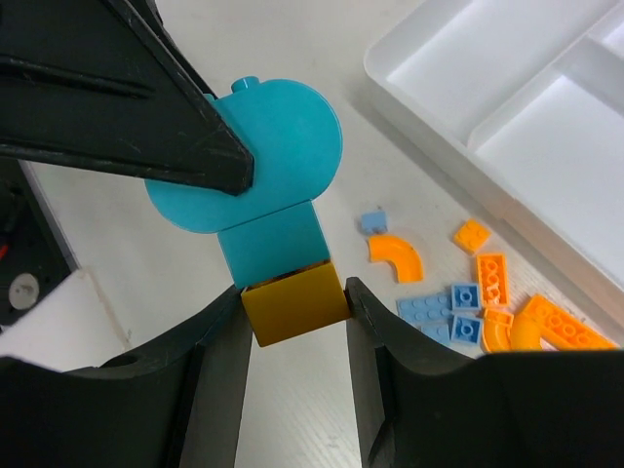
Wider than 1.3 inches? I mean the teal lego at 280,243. No
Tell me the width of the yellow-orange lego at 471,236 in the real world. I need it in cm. About 1.6 centimeters
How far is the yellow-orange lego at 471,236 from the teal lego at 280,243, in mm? About 159 millimeters
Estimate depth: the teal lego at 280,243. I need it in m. About 0.121 meters
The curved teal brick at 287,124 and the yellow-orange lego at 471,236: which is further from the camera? The yellow-orange lego
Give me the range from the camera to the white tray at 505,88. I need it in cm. About 26.2 centimeters
